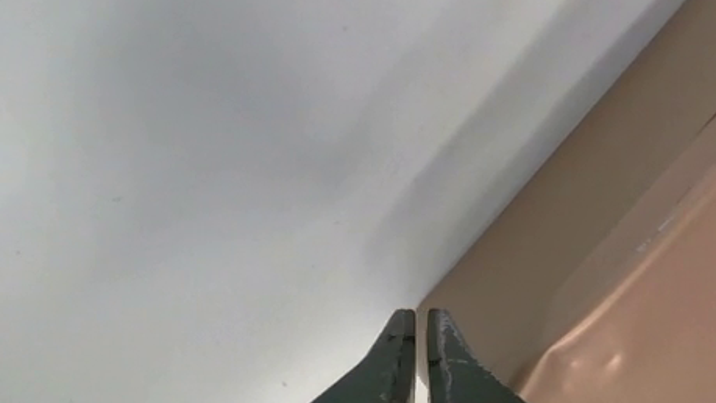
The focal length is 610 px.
- the brown box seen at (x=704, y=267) left or right of hand: right
- the brown box distance along gripper axis (centimetres): 1.3
